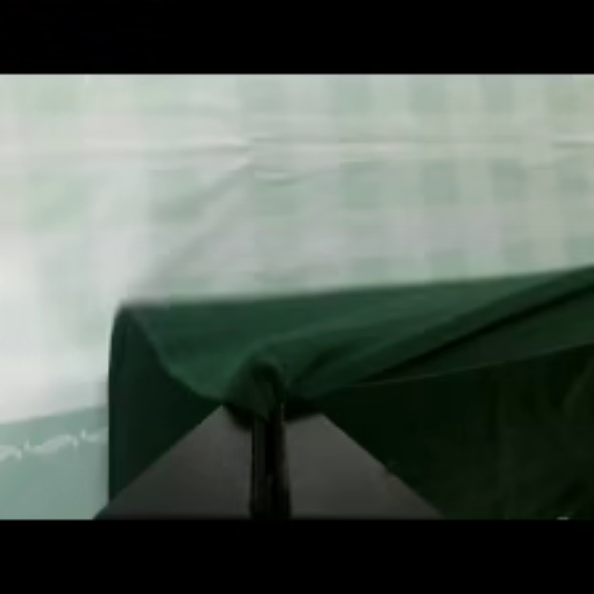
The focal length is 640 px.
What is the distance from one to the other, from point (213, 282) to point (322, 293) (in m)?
0.087

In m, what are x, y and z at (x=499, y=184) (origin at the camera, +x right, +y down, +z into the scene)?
(0.195, -0.108, 0.556)

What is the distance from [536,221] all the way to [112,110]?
1.226ft

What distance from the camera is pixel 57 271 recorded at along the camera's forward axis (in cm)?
41.6

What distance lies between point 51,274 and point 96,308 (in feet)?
0.119

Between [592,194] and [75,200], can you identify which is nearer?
[75,200]

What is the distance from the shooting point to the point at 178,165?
45.5cm

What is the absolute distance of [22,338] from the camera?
0.404 meters

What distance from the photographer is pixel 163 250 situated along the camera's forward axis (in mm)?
444

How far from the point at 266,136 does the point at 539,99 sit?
0.272 metres

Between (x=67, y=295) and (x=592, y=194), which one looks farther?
(x=592, y=194)

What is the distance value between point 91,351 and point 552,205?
42.1cm

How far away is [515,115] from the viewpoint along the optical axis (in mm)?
568

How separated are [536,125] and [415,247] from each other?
177mm

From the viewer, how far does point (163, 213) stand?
1.466ft

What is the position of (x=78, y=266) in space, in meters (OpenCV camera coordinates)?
(-0.131, -0.027, 0.422)

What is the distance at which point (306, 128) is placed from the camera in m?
0.494

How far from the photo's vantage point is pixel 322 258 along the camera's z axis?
0.490 meters

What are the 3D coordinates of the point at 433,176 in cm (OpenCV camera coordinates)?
(13.1, -11.0, 53.3)

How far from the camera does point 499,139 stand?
55.9 centimetres
